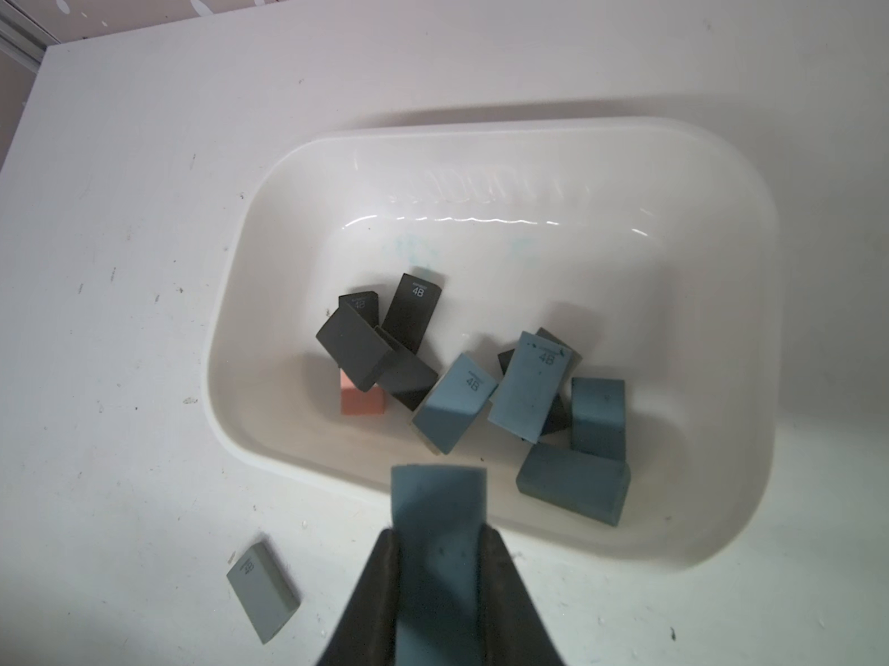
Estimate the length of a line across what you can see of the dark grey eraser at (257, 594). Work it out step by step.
Physical size ≈ 3.0 cm
Opposite edges: (240, 604), (286, 579)
Size in the image = sqrt((286 - 240)^2 + (604 - 579)^2) = 52 px
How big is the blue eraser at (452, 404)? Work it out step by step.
Physical size ≈ 4.5 cm
Opposite edges: (425, 440), (480, 368)
Size in the image = sqrt((480 - 425)^2 + (440 - 368)^2) = 91 px
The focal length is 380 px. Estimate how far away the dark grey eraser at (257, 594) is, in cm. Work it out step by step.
Depth = focal length * physical size / size in the image = 380 * 3.0 / 52 = 21.9 cm
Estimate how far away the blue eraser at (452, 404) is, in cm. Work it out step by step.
Depth = focal length * physical size / size in the image = 380 * 4.5 / 91 = 18.8 cm
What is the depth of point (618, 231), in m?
0.21
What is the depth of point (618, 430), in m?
0.18
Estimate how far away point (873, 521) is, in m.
0.16
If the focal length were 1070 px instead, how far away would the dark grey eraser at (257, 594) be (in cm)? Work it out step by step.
Depth = focal length * physical size / size in the image = 1070 * 3.0 / 52 = 61.7 cm
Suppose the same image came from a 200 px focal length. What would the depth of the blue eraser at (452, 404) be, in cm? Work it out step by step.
Depth = focal length * physical size / size in the image = 200 * 4.5 / 91 = 9.9 cm
